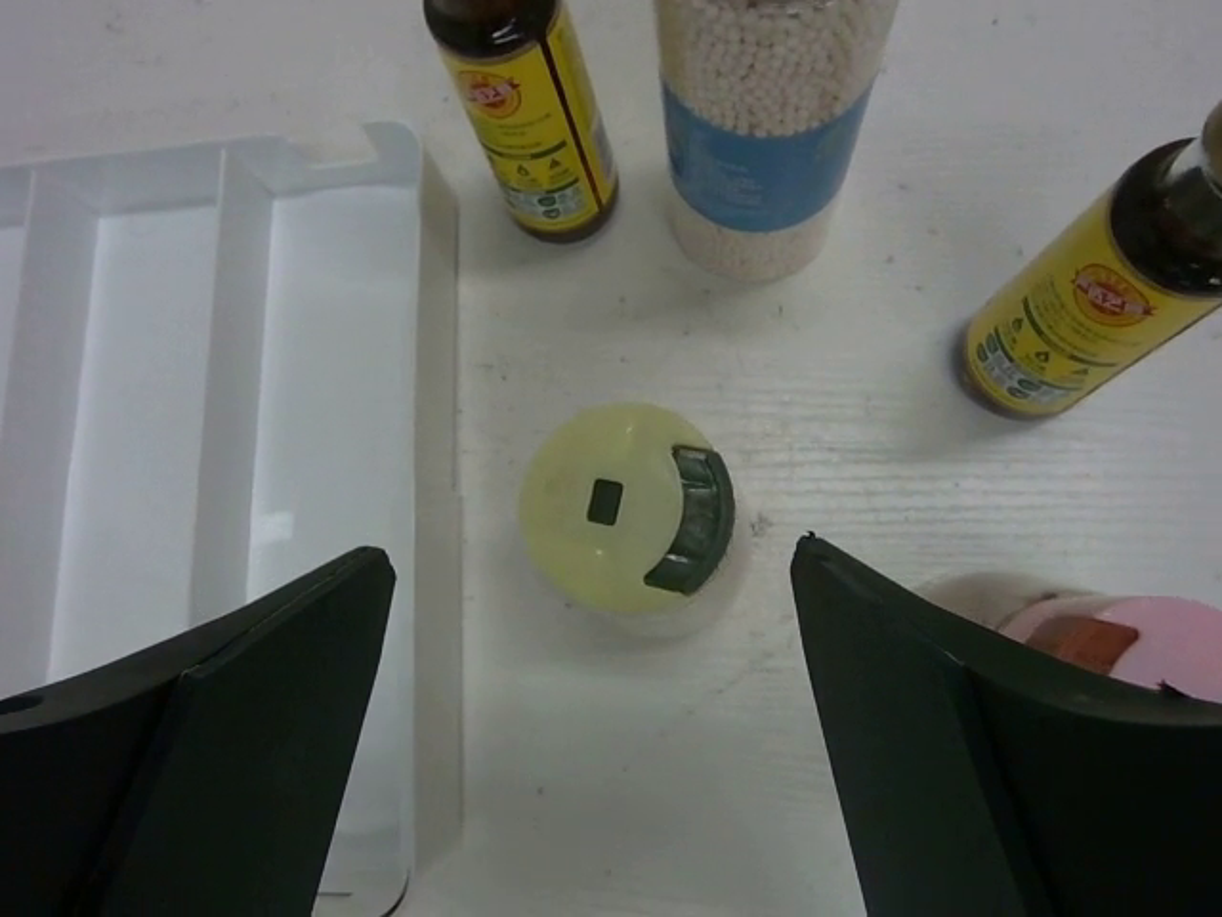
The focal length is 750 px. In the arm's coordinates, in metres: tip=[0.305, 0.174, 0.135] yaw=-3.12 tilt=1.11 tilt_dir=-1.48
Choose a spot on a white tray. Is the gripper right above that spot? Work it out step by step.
White tray: at (226, 314)
Going straight down, the gripper lands at: (598, 567)
Error right in the picture ≈ -0.153 m
Error up in the picture ≈ 0.105 m
Picture right, in the arm's axes = (cos(yaw), sin(yaw)) = (cos(-3.12), sin(-3.12)) = (-1.000, -0.022)
Picture up, in the arm's axes = (-sin(yaw), cos(yaw)) = (0.022, -1.000)
Move = error right × picture right + error up × picture up = -0.153 × (-1.000, -0.022) + 0.105 × (0.022, -1.000) = (0.155, -0.102) m
Goal = tip + move = (0.305, 0.174) + (0.155, -0.102) = (0.460, 0.072) m
Distance to move = √(0.155² + (-0.102)²) = 0.186 m
Lined up (within 0.02 m)? 0.186 ≥ 0.02, so no
